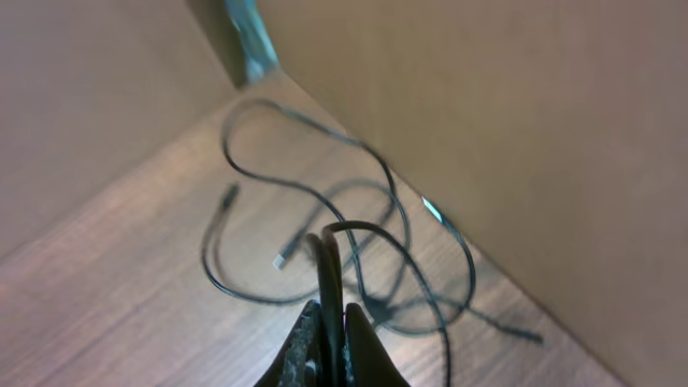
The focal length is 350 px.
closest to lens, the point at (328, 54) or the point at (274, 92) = The point at (328, 54).
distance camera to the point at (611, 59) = 5 inches.
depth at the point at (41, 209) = 16 inches.
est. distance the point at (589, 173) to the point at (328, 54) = 10 inches.
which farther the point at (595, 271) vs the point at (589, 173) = The point at (595, 271).
